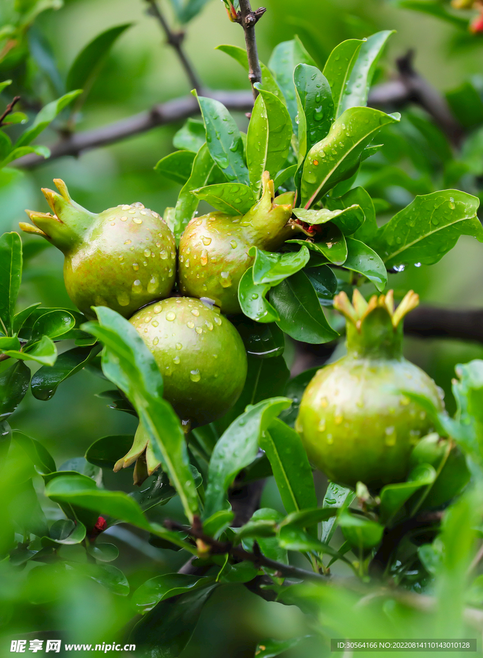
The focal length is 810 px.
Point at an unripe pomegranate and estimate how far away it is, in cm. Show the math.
Pixel: (367, 398)
Edges: (352, 487), (382, 295)
Apparent size = √((382 - 352)² + (487 - 295)²) = 194 px
Real size ≈ 6.3 cm
Depth = focal length · real size / apparent size = 810 · 6.3 / 194 = 26.3 cm
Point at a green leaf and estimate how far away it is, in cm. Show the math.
Pixel: (146, 398)
Edges: (103, 306), (197, 508)
Apparent size = √((197 - 103)² + (508 - 306)²) = 223 px
Real size ≈ 7.0 cm
Depth = focal length · real size / apparent size = 810 · 7.0 / 223 = 25.4 cm
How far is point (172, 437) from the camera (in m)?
0.253
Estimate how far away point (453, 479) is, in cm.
26.3
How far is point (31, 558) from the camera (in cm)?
31.2
